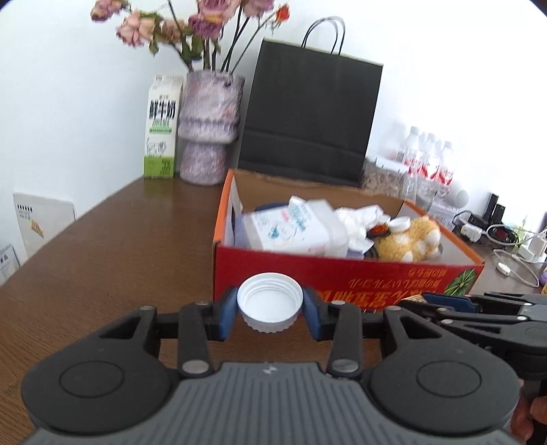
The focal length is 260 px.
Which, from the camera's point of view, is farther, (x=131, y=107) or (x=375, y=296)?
(x=131, y=107)

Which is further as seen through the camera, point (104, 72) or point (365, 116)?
point (104, 72)

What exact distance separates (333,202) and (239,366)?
0.395 m

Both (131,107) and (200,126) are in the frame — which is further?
(131,107)

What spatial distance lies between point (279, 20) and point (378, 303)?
1.380ft

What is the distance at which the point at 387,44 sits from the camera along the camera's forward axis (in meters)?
0.472

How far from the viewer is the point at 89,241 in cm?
27.4

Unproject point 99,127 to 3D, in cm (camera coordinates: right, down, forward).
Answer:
(-49.2, -29.2, 57.0)

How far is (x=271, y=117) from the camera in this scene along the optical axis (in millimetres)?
471

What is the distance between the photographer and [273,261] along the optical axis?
19.8 centimetres

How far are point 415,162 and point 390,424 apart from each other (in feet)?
2.110

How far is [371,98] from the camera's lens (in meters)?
0.436

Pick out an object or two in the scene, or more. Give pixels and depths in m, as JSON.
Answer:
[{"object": "white screw cap", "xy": [270, 302], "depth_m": 0.134}, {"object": "brown wooden table", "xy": [112, 246], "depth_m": 0.276}, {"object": "milk carton", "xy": [161, 132], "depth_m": 0.494}, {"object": "black paper bag", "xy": [308, 117], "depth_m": 0.470}]

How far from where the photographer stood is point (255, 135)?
0.485 metres

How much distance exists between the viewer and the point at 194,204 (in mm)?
434

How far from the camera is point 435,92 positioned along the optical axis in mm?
515

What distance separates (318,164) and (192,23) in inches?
14.61

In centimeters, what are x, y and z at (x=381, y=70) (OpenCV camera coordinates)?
(22.1, -32.1, 40.6)
